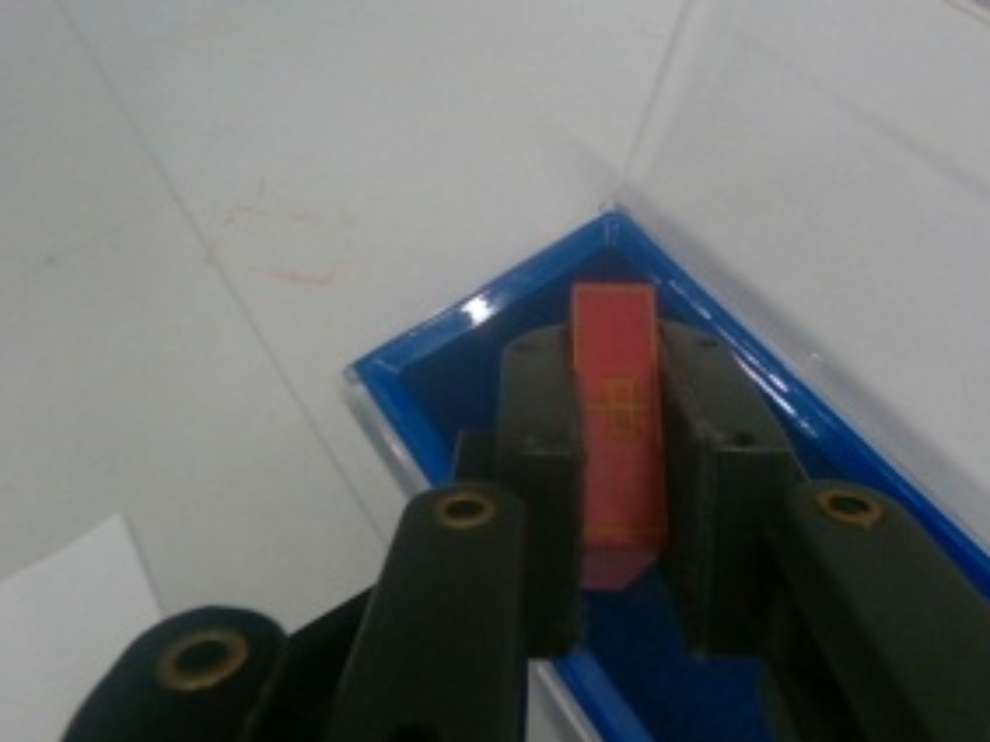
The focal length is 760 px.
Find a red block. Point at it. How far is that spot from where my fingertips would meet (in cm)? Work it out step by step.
Where the fingertips would meet: pixel (601, 390), depth ≈ 11.2 cm
Red block: pixel (617, 341), depth ≈ 9.7 cm
Ahead = object depth − fingertip depth = 9.7 − 11.2 = -1.5 cm
Right of the fingertips ≈ 0.1 cm
Down from the fingertips ≈ -0.7 cm
Distance = √(ahead² + right² + down²) = √((-1.5)² + 0.1² + (-0.7)²) = 1.7 cm
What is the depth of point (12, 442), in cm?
20.3
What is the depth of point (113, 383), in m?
0.210
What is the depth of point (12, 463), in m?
0.199
